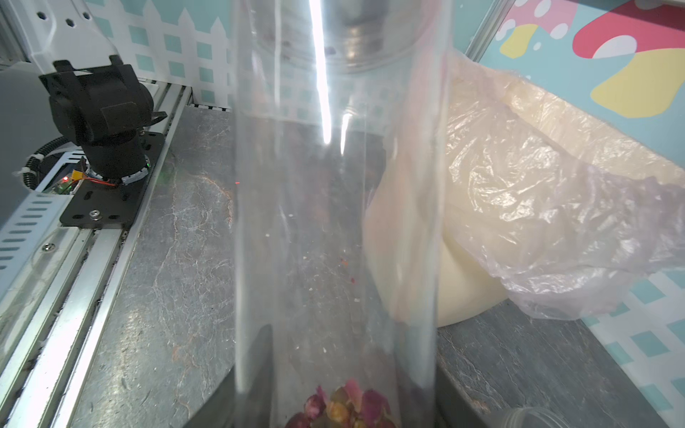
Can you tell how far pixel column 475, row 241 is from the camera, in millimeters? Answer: 164 millimeters
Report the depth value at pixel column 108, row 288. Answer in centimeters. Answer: 26.5 centimeters
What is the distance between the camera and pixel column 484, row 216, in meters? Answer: 0.158 meters
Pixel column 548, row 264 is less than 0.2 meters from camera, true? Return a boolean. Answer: true
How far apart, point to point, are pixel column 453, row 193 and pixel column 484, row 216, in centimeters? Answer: 2.5 centimeters
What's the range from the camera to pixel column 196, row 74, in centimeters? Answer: 56.6 centimeters
